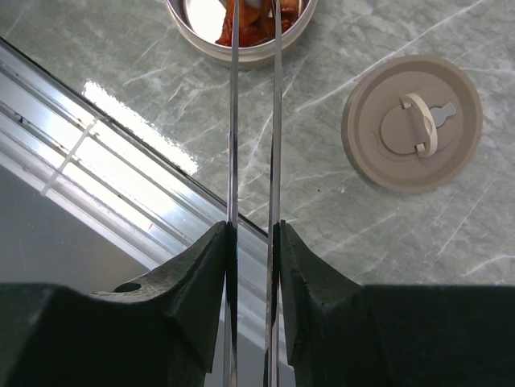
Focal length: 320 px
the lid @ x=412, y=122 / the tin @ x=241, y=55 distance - 6.0 inches
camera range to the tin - 9.2 inches
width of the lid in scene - 4.5 inches
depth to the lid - 10.4 inches
